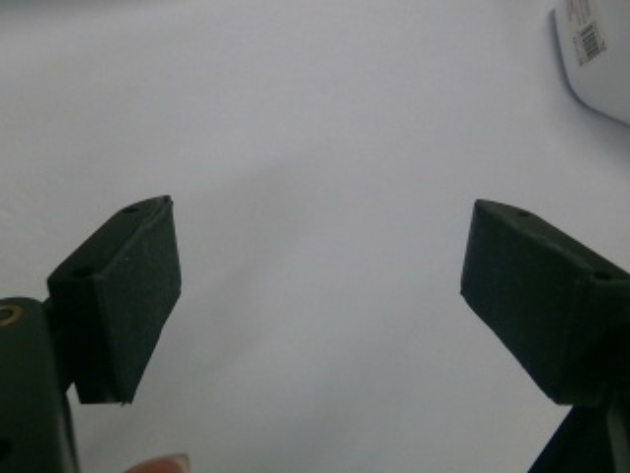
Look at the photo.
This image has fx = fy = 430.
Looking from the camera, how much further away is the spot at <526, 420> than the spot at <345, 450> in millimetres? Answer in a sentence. Along the optical axis, the spot at <526, 420> is offset behind the spot at <345, 450> by 39 millimetres.
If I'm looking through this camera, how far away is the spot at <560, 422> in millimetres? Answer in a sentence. From the viewpoint of this photo, the spot at <560, 422> is 203 millimetres away.
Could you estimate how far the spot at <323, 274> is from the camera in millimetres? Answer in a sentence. The distance between the lens and the spot at <323, 274> is 178 millimetres.
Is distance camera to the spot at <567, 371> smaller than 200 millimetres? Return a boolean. True
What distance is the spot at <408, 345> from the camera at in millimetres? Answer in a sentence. Along the camera's viewing axis, the spot at <408, 345> is 183 millimetres out.
